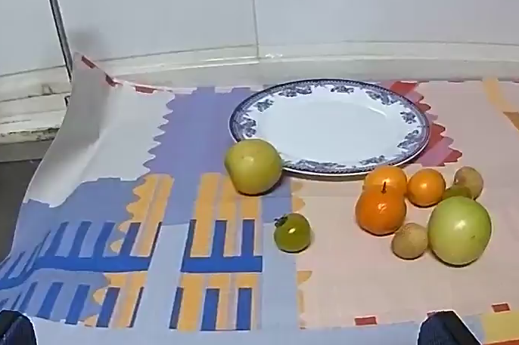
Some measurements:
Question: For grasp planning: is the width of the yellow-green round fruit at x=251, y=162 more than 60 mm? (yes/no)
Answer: no

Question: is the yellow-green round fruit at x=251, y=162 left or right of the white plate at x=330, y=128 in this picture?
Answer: left

